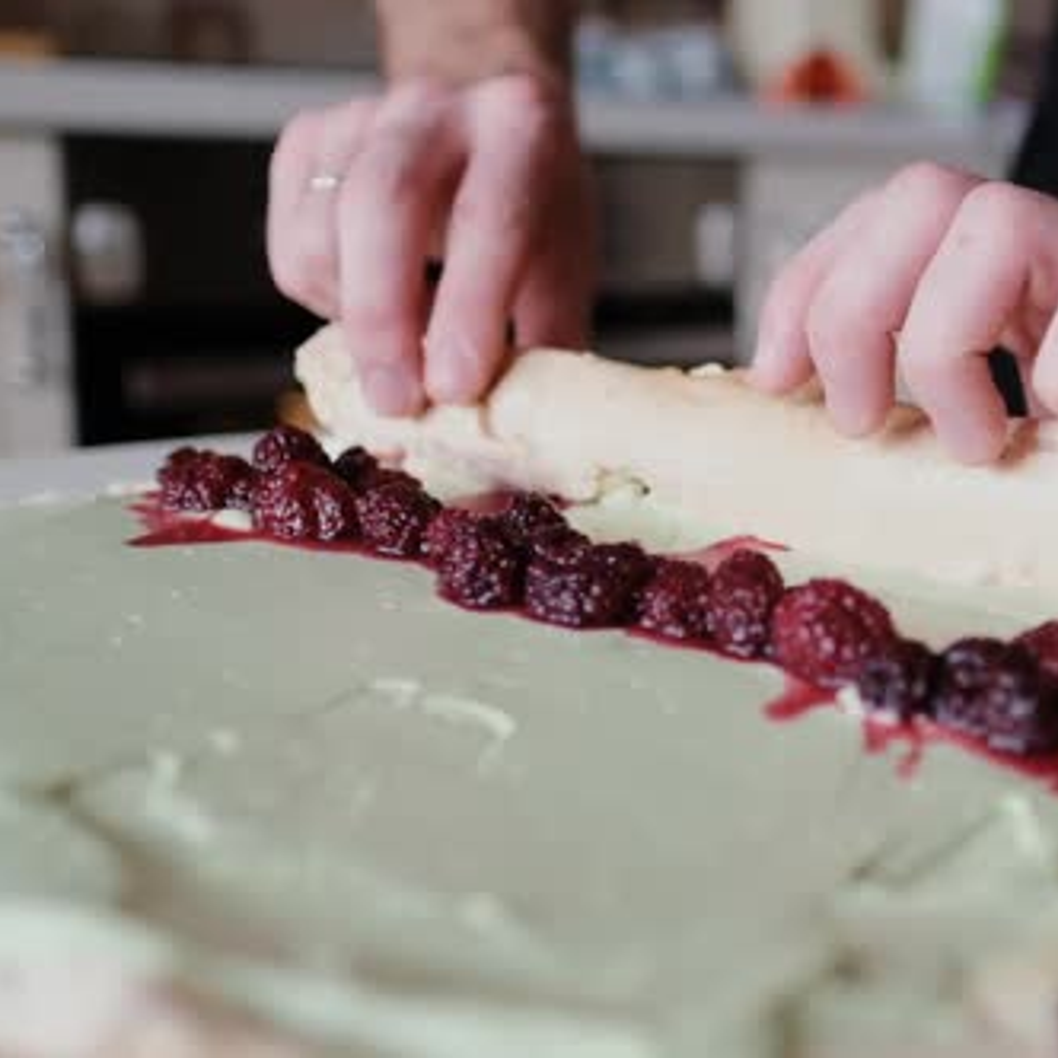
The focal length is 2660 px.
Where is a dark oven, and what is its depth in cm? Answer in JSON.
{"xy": [243, 336], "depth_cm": 232.6}
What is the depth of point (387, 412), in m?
1.30
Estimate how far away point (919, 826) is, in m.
0.87
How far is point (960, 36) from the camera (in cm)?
292.9
